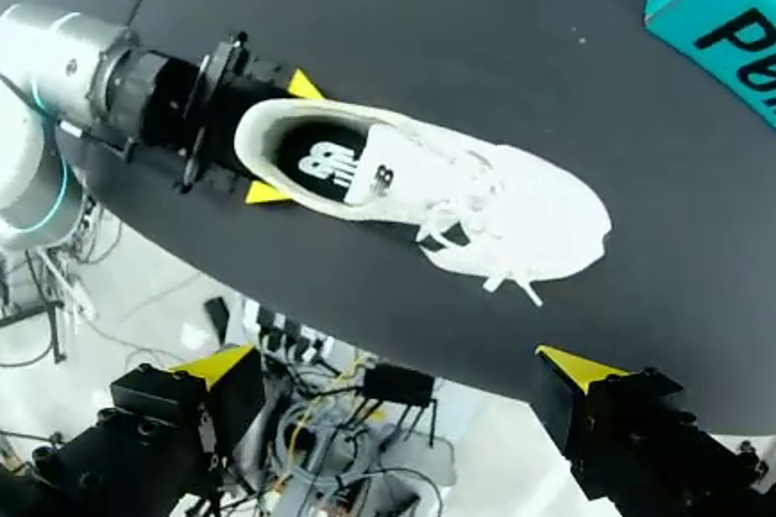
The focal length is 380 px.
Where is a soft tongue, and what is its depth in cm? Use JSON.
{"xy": [422, 181], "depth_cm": 22.2}
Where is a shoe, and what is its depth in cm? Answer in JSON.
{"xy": [497, 213], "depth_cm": 24.4}
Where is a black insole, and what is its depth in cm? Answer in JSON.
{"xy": [319, 151], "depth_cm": 29.6}
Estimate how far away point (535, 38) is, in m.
0.308
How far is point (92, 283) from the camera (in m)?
1.251
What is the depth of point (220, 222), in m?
0.352
